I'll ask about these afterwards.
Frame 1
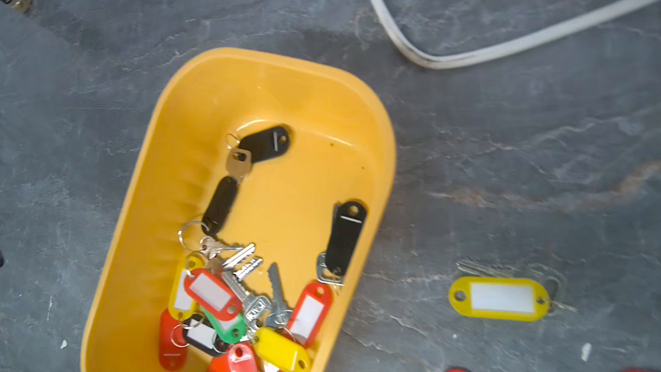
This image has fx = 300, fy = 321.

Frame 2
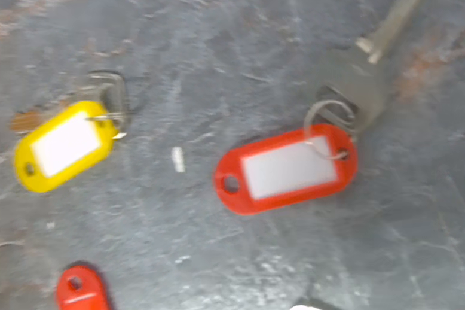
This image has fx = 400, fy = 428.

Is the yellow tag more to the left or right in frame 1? Right
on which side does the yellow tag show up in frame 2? Left
